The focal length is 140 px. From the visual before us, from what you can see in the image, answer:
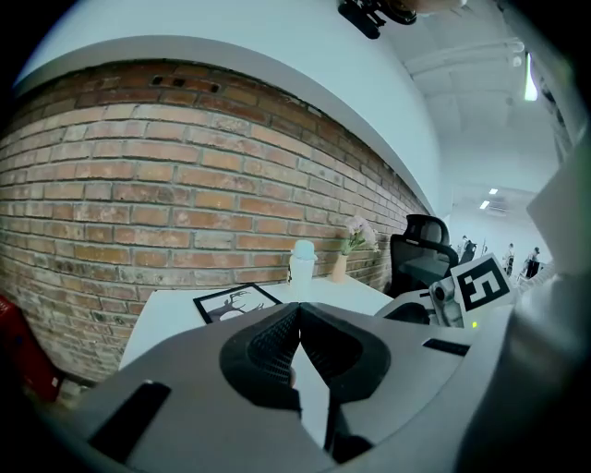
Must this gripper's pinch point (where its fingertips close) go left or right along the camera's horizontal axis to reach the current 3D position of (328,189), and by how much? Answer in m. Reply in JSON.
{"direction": "right", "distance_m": 0.124}

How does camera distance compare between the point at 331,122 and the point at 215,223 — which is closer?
the point at 215,223

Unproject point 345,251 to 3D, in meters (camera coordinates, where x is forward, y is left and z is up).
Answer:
(0.563, -0.208, -0.069)

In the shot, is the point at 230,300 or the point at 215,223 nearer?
the point at 230,300

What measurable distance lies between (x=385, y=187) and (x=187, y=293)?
1.122 m

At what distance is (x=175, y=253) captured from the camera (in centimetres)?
31.5

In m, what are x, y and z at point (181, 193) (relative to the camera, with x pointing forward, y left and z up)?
(0.299, 0.302, 0.110)

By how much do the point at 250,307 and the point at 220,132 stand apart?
489mm

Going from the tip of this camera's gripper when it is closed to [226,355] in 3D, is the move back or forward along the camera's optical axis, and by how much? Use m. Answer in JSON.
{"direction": "back", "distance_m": 0.068}

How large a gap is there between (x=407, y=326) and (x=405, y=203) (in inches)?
54.92

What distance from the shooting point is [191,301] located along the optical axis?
0.302m

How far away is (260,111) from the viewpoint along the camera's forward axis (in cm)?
35.2

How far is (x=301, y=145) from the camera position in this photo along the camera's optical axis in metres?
0.449

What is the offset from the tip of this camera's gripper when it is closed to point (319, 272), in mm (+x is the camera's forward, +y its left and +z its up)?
(505, -100, -118)

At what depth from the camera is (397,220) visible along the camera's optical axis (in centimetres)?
98.5

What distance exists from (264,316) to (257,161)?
1.401ft

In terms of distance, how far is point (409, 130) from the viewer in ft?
1.855

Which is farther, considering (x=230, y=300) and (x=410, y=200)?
(x=410, y=200)

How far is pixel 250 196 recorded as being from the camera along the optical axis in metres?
0.400

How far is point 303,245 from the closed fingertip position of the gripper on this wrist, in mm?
328

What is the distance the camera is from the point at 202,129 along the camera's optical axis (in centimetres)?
28.7

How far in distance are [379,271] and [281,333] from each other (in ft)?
3.659

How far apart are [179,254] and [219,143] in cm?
33.0

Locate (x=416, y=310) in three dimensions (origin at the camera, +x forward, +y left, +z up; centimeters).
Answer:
(14.6, -16.8, -10.6)

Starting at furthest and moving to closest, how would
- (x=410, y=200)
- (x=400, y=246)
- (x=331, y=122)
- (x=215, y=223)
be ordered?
(x=410, y=200), (x=400, y=246), (x=331, y=122), (x=215, y=223)

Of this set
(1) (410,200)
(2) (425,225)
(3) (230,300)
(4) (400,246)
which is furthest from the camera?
(1) (410,200)

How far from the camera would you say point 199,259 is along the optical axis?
352 mm
